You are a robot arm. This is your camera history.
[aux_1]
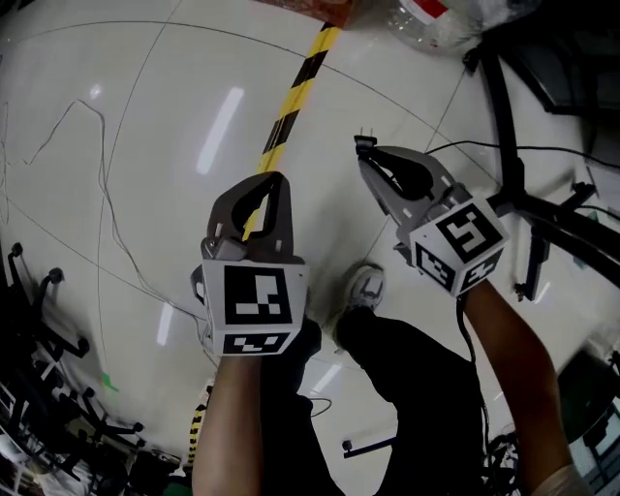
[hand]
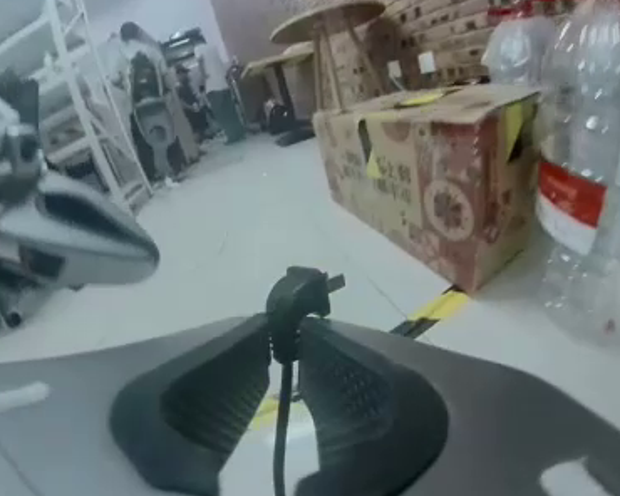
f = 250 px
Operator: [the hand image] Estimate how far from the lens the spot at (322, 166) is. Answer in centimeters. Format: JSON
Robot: {"estimate_cm": 132.5}
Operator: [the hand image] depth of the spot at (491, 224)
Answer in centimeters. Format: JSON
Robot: {"estimate_cm": 36.7}
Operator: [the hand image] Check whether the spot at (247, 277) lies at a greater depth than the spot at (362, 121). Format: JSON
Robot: {"estimate": true}
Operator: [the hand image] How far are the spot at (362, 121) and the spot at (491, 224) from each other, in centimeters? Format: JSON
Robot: {"estimate_cm": 33.3}
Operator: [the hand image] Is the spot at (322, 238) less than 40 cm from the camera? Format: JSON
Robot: {"estimate": false}
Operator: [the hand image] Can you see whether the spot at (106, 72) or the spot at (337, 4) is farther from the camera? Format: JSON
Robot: {"estimate": "spot at (106, 72)"}
